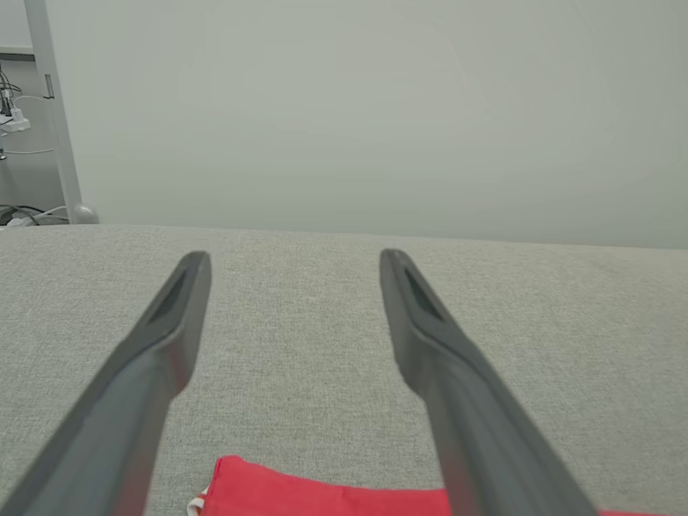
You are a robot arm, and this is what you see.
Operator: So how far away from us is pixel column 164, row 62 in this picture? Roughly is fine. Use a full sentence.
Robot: Measured from the camera, pixel column 164, row 62 is 546mm away.
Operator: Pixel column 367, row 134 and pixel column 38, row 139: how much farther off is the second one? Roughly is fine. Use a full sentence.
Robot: The depth of pixel column 38, row 139 exceeds that of pixel column 367, row 134 by 827mm.
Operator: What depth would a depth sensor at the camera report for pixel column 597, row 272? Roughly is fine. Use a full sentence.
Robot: Pixel column 597, row 272 appears at a camera distance of 480mm.
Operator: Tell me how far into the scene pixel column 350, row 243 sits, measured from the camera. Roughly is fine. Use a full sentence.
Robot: The camera sees pixel column 350, row 243 at a depth of 461mm.
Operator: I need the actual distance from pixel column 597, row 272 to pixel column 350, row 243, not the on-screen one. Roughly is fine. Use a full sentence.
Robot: Taking depth into account, pixel column 597, row 272 and pixel column 350, row 243 are 254mm apart.
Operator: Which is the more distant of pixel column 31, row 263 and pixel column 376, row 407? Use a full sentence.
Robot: Between pixel column 31, row 263 and pixel column 376, row 407, the more distant from the lens is pixel column 31, row 263.
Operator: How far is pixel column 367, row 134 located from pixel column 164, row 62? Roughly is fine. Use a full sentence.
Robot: The 3D distance between pixel column 367, row 134 and pixel column 164, row 62 comes to 308mm.
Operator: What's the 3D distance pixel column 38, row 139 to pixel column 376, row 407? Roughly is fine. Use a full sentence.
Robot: The distance of pixel column 38, row 139 from pixel column 376, row 407 is about 1775mm.
